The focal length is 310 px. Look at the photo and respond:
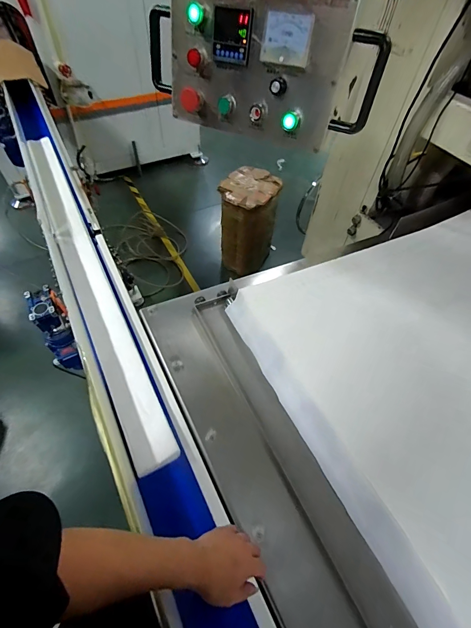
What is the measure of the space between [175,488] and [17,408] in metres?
1.140

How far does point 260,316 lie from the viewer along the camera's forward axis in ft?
2.730

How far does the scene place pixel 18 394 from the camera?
1.429m

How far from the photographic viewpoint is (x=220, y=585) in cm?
43.2

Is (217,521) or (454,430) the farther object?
(454,430)

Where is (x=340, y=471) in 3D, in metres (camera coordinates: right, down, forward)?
(0.221, 0.330, 0.657)

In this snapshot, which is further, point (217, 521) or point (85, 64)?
point (85, 64)

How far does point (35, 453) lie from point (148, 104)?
222.3 centimetres

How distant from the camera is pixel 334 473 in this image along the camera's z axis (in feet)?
2.167

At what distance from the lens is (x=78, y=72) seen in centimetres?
186.0

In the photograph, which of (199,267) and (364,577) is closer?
(364,577)

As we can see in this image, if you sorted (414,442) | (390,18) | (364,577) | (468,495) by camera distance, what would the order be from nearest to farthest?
1. (364,577)
2. (468,495)
3. (414,442)
4. (390,18)

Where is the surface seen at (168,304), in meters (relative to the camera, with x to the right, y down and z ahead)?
(-0.188, -0.026, 0.884)

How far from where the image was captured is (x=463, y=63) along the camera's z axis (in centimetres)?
83.8

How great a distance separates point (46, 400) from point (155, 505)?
1.021 metres

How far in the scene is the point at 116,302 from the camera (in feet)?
2.834

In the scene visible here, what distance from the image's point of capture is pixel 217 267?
2056 millimetres

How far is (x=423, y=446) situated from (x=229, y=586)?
625 millimetres

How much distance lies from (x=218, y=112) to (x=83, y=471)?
4.672 ft

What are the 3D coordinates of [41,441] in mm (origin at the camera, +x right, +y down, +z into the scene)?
(-835, 548, 1347)

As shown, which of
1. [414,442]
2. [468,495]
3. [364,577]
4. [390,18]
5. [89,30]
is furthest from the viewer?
[89,30]

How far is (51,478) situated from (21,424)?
26.6 cm

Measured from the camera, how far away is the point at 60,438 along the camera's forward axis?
1371 millimetres
